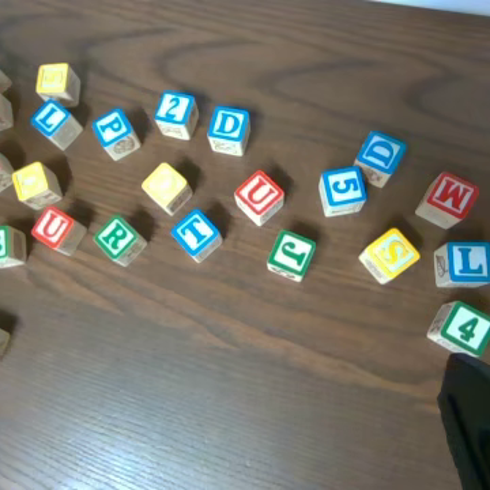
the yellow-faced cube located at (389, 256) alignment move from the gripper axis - 140 mm to the right / 77 mm down
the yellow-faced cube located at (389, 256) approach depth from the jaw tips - 228 mm
